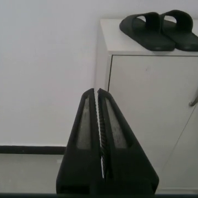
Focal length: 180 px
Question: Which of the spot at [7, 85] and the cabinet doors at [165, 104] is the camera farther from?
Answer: the spot at [7, 85]

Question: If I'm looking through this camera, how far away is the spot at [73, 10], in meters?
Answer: ~0.479 m

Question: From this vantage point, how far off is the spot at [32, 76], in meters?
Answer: ~0.579 m

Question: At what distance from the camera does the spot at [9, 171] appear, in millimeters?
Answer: ~750 mm

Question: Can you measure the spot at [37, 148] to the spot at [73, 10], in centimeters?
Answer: ~60.4 cm

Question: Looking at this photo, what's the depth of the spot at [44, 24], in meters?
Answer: ~0.491 m

